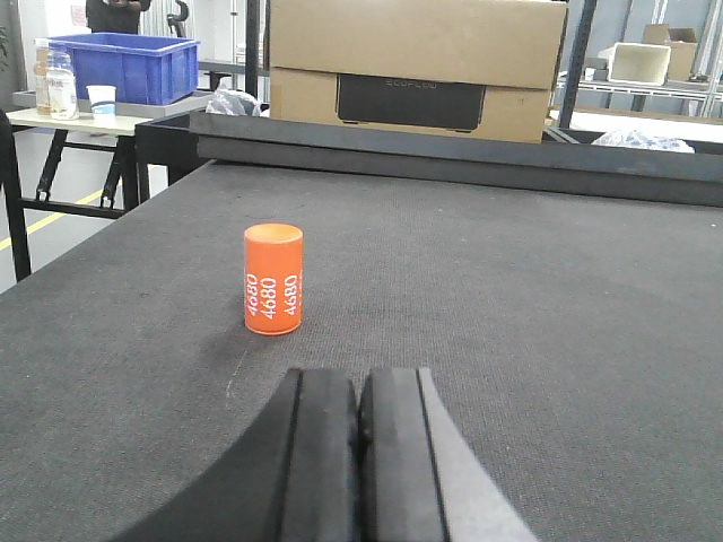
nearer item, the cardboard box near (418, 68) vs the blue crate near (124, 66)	cardboard box
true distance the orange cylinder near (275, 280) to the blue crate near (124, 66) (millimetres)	1258
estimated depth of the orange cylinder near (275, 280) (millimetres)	426
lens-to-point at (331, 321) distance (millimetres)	471
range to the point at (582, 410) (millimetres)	387
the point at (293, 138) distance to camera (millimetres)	923
